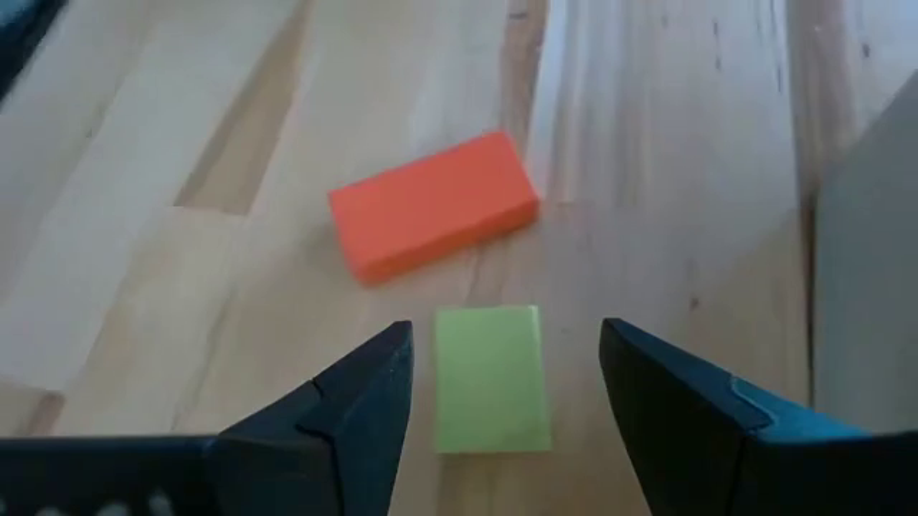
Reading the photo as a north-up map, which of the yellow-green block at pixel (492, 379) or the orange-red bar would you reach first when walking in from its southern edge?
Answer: the yellow-green block
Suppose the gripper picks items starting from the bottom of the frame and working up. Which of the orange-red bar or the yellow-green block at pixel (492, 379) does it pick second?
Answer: the orange-red bar
